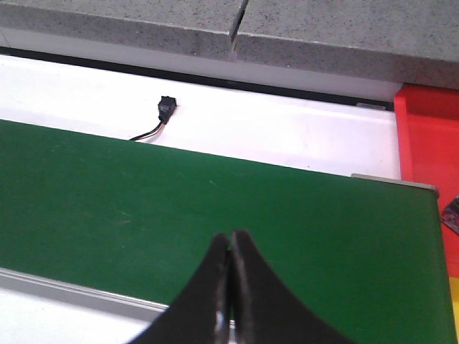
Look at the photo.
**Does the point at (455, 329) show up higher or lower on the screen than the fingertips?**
Lower.

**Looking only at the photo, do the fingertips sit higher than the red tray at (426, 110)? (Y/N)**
N.

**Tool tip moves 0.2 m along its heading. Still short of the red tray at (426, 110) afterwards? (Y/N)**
Y.

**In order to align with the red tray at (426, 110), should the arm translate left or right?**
Right.

